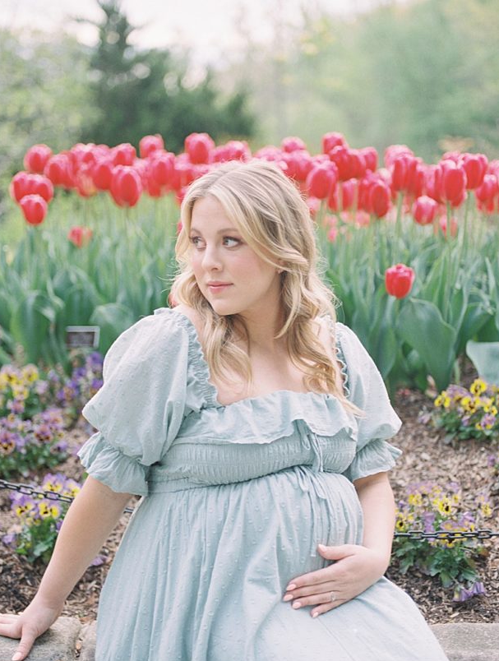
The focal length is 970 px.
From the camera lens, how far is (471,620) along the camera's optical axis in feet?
7.95

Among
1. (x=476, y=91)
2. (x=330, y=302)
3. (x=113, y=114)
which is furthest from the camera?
(x=476, y=91)

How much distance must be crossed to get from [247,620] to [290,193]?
32.9 inches

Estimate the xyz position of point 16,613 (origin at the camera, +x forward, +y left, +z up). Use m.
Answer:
(2.45, 0.59, -0.72)

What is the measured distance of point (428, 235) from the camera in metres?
4.12

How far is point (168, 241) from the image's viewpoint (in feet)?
11.9

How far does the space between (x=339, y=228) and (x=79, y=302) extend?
100cm

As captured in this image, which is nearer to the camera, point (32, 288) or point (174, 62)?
point (32, 288)

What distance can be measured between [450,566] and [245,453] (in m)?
0.93

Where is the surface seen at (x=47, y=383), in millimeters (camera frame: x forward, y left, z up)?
(3450, 718, -188)

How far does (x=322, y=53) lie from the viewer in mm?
21988

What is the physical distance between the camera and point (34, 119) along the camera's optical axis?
13.4 m

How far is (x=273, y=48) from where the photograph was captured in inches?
757

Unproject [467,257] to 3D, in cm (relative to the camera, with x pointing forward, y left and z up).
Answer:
(365, -82, 27)

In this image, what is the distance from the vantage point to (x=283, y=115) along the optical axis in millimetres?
20287

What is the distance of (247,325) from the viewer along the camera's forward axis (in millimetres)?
2034

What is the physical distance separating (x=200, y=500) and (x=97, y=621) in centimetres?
38

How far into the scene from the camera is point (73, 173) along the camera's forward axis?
3976mm

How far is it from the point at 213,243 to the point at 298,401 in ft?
1.17

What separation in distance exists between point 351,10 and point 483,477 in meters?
21.7

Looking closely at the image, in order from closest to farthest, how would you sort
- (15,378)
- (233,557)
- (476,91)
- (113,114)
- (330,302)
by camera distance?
(233,557)
(330,302)
(15,378)
(113,114)
(476,91)

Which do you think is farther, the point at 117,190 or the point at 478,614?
the point at 117,190

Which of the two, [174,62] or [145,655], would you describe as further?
[174,62]
